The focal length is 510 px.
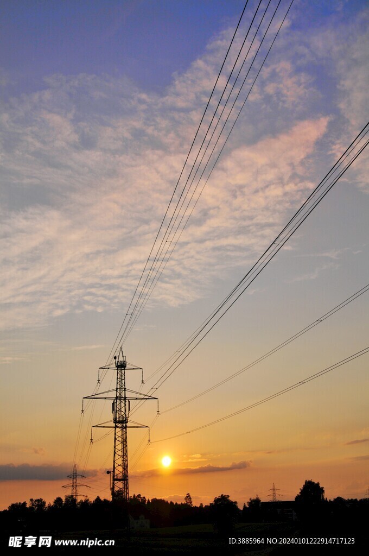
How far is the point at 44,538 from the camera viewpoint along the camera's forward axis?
2537 inches

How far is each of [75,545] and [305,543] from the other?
2788 cm

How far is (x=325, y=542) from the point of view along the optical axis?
198 ft

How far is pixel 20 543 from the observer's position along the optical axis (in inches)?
2253

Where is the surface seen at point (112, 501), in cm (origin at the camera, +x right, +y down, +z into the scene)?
(-897, 2787, 6331)

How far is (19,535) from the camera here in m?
65.5

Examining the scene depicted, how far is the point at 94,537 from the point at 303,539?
27443 mm

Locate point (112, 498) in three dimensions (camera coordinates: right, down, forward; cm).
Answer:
(-891, 2726, 6284)

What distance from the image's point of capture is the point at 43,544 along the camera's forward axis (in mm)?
61594

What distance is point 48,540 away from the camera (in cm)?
6297

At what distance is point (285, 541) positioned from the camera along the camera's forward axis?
224ft

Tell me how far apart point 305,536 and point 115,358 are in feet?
120

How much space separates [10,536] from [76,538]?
12570 mm

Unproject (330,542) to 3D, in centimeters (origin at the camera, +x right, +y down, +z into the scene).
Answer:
(1710, 3105, 5953)

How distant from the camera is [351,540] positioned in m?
59.2

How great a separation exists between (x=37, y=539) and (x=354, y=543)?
3792cm

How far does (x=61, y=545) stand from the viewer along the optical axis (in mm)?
62562
